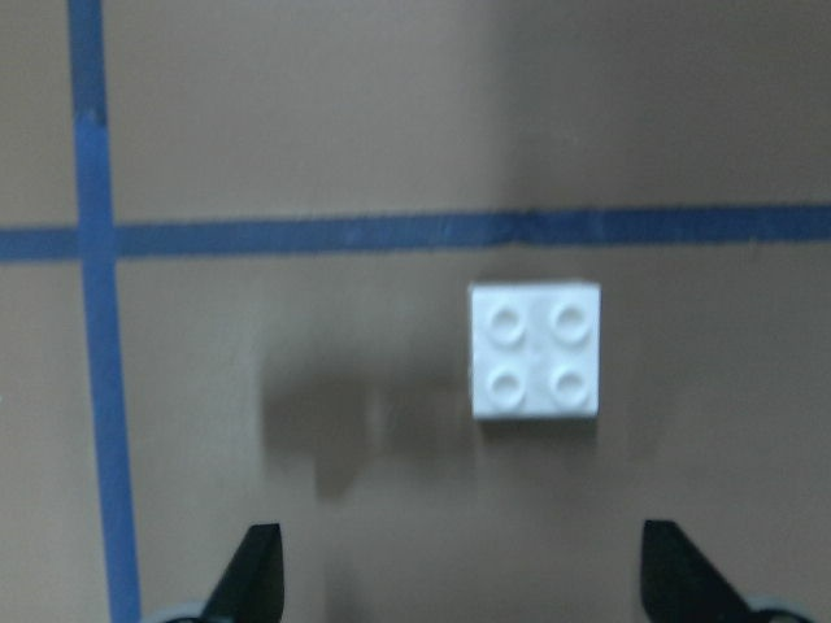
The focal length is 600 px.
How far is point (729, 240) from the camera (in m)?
0.17
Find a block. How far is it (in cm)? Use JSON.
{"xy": [535, 331], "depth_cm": 15.3}
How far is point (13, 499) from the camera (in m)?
0.18
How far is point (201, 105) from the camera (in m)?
0.17
